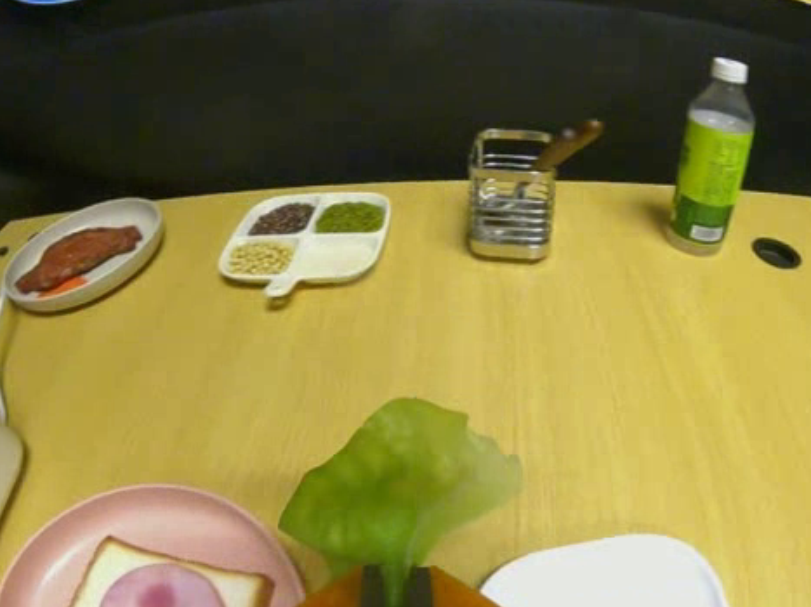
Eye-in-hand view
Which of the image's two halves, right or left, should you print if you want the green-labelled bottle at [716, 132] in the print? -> Right
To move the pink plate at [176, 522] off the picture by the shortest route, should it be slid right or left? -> Left
